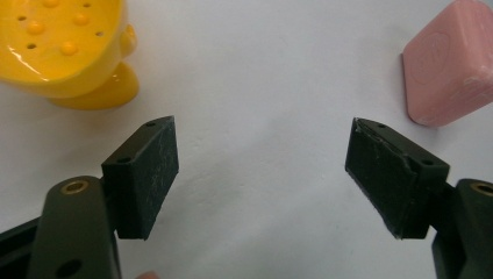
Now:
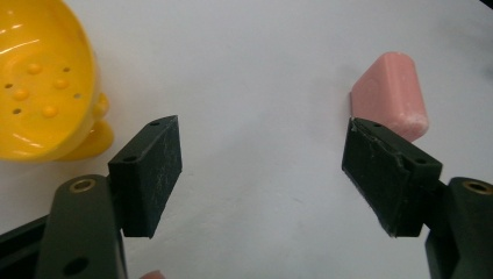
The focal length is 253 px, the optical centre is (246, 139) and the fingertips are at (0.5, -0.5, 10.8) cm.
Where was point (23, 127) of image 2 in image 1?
[40, 63]
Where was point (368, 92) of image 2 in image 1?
[431, 48]
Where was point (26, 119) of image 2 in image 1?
[42, 55]
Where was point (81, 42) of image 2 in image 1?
out of view
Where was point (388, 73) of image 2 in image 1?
[461, 23]
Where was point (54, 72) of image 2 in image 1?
[72, 7]
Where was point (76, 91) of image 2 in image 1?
[98, 28]
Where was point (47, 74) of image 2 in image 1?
[65, 9]
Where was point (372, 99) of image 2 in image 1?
[438, 55]
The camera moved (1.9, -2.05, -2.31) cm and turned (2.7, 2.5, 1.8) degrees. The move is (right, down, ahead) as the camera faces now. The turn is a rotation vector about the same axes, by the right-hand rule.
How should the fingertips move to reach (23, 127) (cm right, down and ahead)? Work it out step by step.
Same point in image 1: (40, 63)
Lens distortion: small
With the camera's turn undone = (40, 63) rotated by (-2.7, -2.5, -1.8) degrees = (22, 80)
Disparity in y = 80 - 127 = -47 px
Pixels from centre = 80 - 139 = -59 px
Depth = (focal length · move down - pixels from centre · move ahead) / disparity = (253 · (-2.05) - (-59) · (-2.31)) / (-47) = (-518.65 - 136.29) / (-47) = -654.94 / (-47) = 13.9 cm
Right of the camera ≈ -12.4 cm
Down from the camera ≈ -0.7 cm
Offset = (right, down, depth) - fingertips = (-12.4, -0.7, 13.9) - (0.5, -0.5, 10.8) = (-12.9, -0.2, 3.1) cm
Between the fingers? no
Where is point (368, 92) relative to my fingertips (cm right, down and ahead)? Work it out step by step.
Same point in image 1: (431, 48)
Lens distortion: small
With the camera's turn undone = (431, 48) rotated by (-2.7, -2.5, -1.8) degrees = (409, 58)
Disparity in x = 409 - 368 = 41 px
Pixels from centre = 409 - 246 = 163 px
Depth = (focal length · move right - pixels from centre · move ahead) / disparity = (253 · 1.9 - 163 · (-2.31)) / 41 = (480.7 - (-376.53)) / 41 = 857.23 / 41 = 20.9 cm
Right of the camera = (x - centre x) · depth / focal length = (368 - 246) · 20.9 / 253 = 10.1 cm
Down from the camera = (y - centre y) · depth / focal length = (92 - 139) · 20.9 / 253 = -3.9 cm
Offset = (right, down, depth) - fingertips = (10.1, -3.9, 20.9) - (0.5, -0.5, 10.8) = (9.6, -3.4, 10.1) cm
Between the fingers? no
